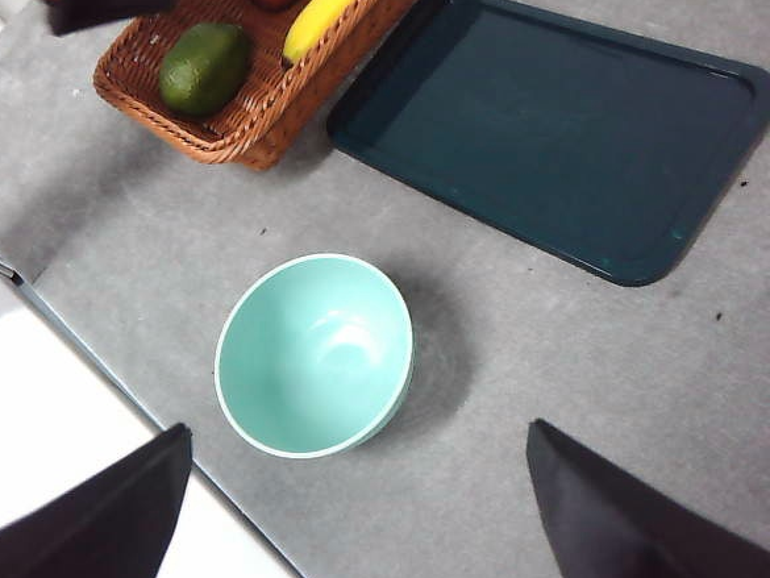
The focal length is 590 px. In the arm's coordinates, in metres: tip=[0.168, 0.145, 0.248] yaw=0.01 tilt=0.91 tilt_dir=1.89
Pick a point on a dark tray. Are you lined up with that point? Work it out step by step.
Dark tray: at (592, 141)
Where the gripper would land, going straight down: (513, 543)
Offset right in the image ≈ 0.078 m
Offset up in the image ≈ 0.237 m
Image right, in the arm's axes = (cos(yaw), sin(yaw)) = (cos(0.01), sin(0.01)) = (1.000, 0.010)
Image up, in the arm's axes = (-sin(yaw), cos(yaw)) = (-0.010, 1.000)
Move = offset right × image right + offset up × image up = 0.078 × (1.000, 0.010) + 0.237 × (-0.010, 1.000) = (0.076, 0.238) m
New position = tip + move = (0.168, 0.145) + (0.076, 0.238) = (0.244, 0.383) m
Distance to move = √(0.076² + 0.238²) = 0.250 m
Lined up (within 0.02 m)? 0.250 ≥ 0.02, so no
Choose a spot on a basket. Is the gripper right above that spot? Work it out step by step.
Basket: at (253, 129)
Where the gripper would land, going straight down: (513, 543)
Offset right in the image ≈ -0.135 m
Offset up in the image ≈ 0.259 m
Image right, in the arm's axes = (cos(yaw), sin(yaw)) = (cos(0.01), sin(0.01)) = (1.000, 0.010)
Image up, in the arm's axes = (-sin(yaw), cos(yaw)) = (-0.010, 1.000)
Move = offset right × image right + offset up × image up = -0.135 × (1.000, 0.010) + 0.259 × (-0.010, 1.000) = (-0.138, 0.258) m
New position = tip + move = (0.168, 0.145) + (-0.138, 0.258) = (0.030, 0.403) m
Distance to move = √((-0.138)² + 0.258²) = 0.293 m
Lined up (within 0.02 m)? 0.293 ≥ 0.02, so no
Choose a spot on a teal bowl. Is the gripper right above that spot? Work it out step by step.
Teal bowl: at (315, 346)
Where the gripper would land, going straight down: (513, 543)
Offset right in the image ≈ -0.113 m
Offset up in the image ≈ 0.122 m
Image right, in the arm's axes = (cos(yaw), sin(yaw)) = (cos(0.01), sin(0.01)) = (1.000, 0.010)
Image up, in the arm's axes = (-sin(yaw), cos(yaw)) = (-0.010, 1.000)
Move = offset right × image right + offset up × image up = -0.113 × (1.000, 0.010) + 0.122 × (-0.010, 1.000) = (-0.114, 0.121) m
New position = tip + move = (0.168, 0.145) + (-0.114, 0.121) = (0.054, 0.266) m
Distance to move = √((-0.114)² + 0.121²) = 0.166 m
Lined up (within 0.02 m)? 0.166 ≥ 0.02, so no
